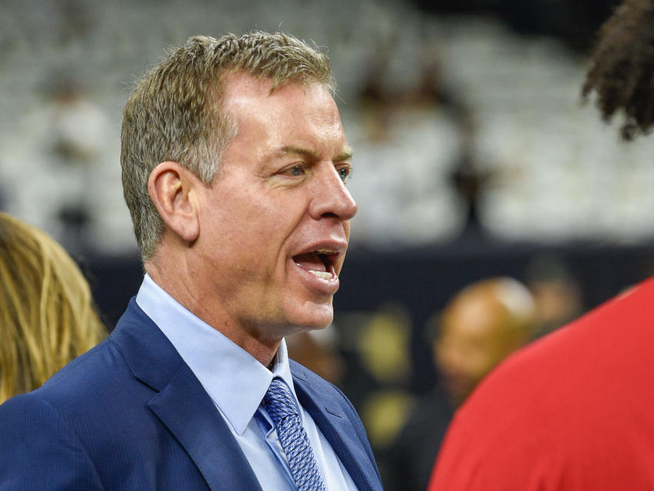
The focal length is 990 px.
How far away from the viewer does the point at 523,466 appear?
1.23 m

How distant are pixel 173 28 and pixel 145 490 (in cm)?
1090

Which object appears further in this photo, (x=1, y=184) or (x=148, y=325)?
(x=1, y=184)

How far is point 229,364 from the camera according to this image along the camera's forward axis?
1.70m

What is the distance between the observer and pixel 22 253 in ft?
7.23

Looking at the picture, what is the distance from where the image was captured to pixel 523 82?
12.2 meters

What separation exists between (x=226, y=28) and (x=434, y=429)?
8.00m

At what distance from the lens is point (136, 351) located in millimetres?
1659

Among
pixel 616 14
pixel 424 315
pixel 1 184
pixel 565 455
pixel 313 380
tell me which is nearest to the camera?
pixel 565 455

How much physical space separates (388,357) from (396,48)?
20.0 ft

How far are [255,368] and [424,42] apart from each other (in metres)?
10.6

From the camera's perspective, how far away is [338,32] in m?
12.2

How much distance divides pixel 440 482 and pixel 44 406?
0.60 m

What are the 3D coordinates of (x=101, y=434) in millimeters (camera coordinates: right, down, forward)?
(-338, 283, 1481)

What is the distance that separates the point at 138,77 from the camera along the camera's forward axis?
1.93 m

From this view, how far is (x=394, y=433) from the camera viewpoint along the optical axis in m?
6.40

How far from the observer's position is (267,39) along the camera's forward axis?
5.92 feet

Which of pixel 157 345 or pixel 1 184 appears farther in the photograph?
pixel 1 184

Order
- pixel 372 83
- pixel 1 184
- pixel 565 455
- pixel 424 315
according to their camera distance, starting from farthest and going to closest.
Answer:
pixel 372 83, pixel 1 184, pixel 424 315, pixel 565 455

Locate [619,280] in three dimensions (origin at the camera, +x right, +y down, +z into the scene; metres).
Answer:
(2.16, 0.26, 7.31)

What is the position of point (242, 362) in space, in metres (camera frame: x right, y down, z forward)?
(-0.15, 0.20, 1.71)

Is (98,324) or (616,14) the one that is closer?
(616,14)

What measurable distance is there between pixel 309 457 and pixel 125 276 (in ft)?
16.8
